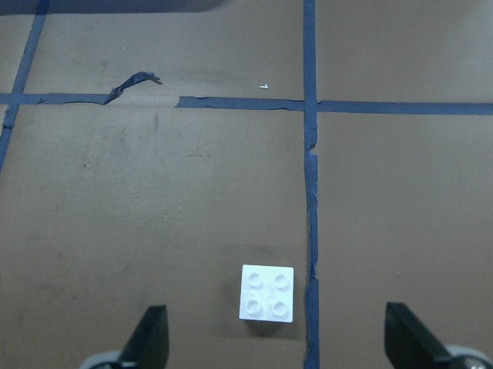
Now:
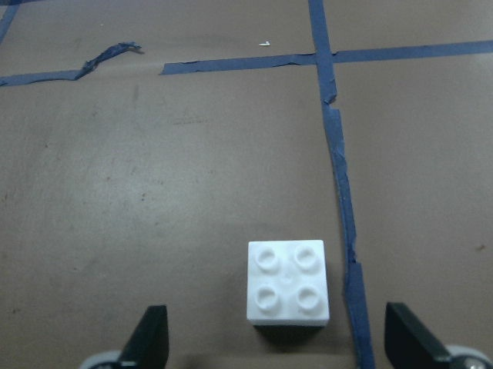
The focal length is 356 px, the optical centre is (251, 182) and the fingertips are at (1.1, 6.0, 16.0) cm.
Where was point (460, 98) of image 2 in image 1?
[411, 154]
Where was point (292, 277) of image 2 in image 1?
[270, 293]
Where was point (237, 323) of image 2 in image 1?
[231, 316]
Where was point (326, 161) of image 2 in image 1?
[303, 198]
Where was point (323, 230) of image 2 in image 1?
[295, 253]
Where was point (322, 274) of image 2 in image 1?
[290, 291]
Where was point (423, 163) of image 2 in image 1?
[373, 206]
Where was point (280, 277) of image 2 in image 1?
[263, 292]
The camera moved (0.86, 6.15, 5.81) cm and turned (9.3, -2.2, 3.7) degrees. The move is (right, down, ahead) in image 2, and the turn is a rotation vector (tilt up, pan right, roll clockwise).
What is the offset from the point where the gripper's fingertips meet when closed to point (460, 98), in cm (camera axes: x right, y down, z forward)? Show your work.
Match in image 1: (411, 154)
Lens distortion: small
Without the rotation = (411, 154) rotated by (-9.3, 2.2, -3.7) degrees = (427, 201)
Disparity in y = 201 - 98 = 103 px
Pixels from centre = 201 - 182 = 19 px
Depth = (focal length · move down - pixels from centre · move ahead) / disparity = (356 · 6.15 - 19 · 5.81) / 103 = (2189.4 - 110.39) / 103 = 2079.01 / 103 = 20.2 cm
Right of the camera = (x - centre x) · depth / focal length = (460 - 251) · 20.2 / 356 = 11.9 cm
Down from the camera = (y - centre y) · depth / focal length = (98 - 182) · 20.2 / 356 = -4.8 cm
From the fingertips = (right, down, depth) - fingertips = (11.9, -4.8, 20.2) - (1.1, 6.0, 16.0) = (10.8, -10.8, 4.2) cm
Between the fingers? no
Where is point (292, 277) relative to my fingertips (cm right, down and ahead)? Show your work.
Match in image 1: (270, 293)
Lens distortion: small
Without the rotation = (270, 293) rotated by (-9.3, 2.2, -3.7) degrees = (295, 359)
Disparity in y = 359 - 277 = 82 px
Pixels from centre = 359 - 182 = 177 px
Depth = (focal length · move down - pixels from centre · move ahead) / disparity = (356 · 6.15 - 177 · 5.81) / 82 = (2189.4 - 1028.37) / 82 = 1161.03 / 82 = 14.2 cm
Right of the camera = (x - centre x) · depth / focal length = (292 - 251) · 14.2 / 356 = 1.6 cm
Down from the camera = (y - centre y) · depth / focal length = (277 - 182) · 14.2 / 356 = 3.8 cm
From the fingertips = (right, down, depth) - fingertips = (1.6, 3.8, 14.2) - (1.1, 6.0, 16.0) = (0.5, -2.2, -1.8) cm
Between the fingers? no
